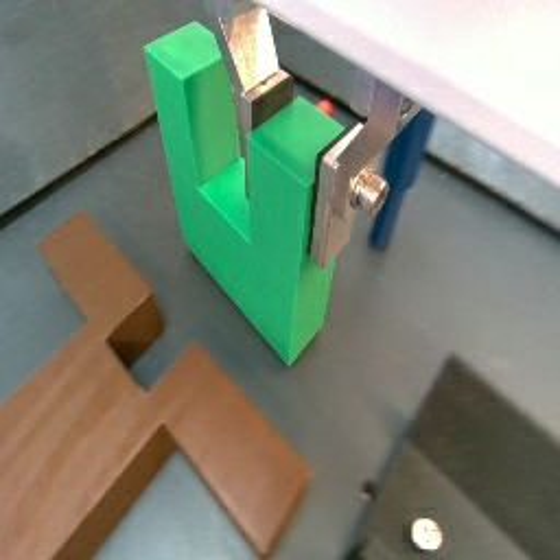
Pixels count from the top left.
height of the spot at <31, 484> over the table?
around 3.0 cm
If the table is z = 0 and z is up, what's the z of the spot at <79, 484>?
around 3.0 cm
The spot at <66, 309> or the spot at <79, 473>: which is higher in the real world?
the spot at <79, 473>
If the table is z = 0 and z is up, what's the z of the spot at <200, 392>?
around 3.0 cm
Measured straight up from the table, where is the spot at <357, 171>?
around 10.5 cm
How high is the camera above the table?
around 18.0 cm
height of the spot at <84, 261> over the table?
around 3.0 cm
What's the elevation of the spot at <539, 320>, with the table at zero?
around 0.0 cm
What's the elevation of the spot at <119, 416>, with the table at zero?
around 3.0 cm
